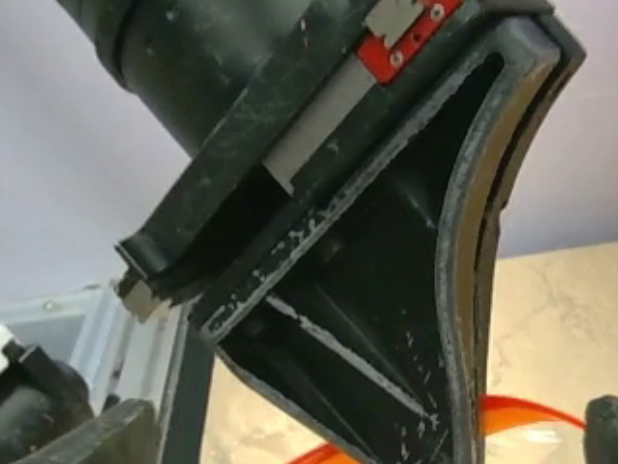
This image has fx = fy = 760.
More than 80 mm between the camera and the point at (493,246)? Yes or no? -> yes
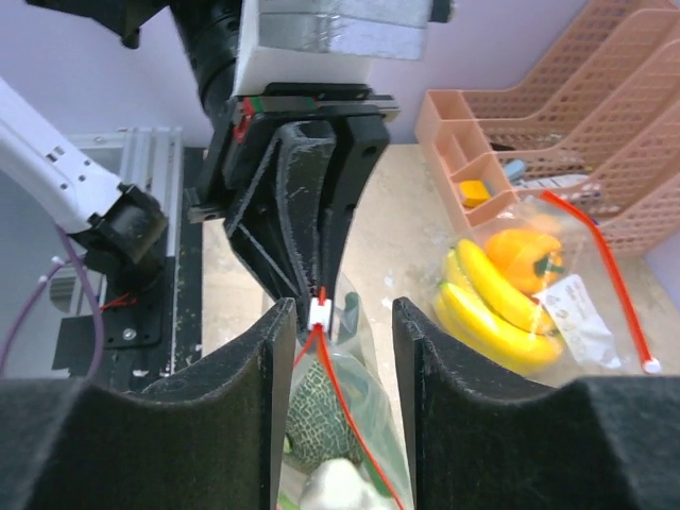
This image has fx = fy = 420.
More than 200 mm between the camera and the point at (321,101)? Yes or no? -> no
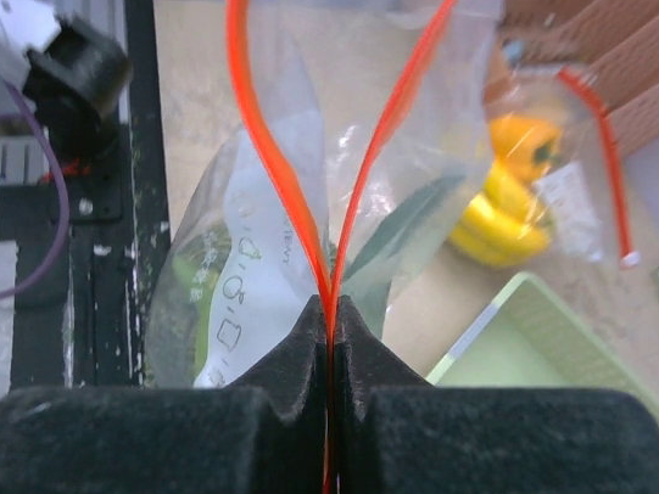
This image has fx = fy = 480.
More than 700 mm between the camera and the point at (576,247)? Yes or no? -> no
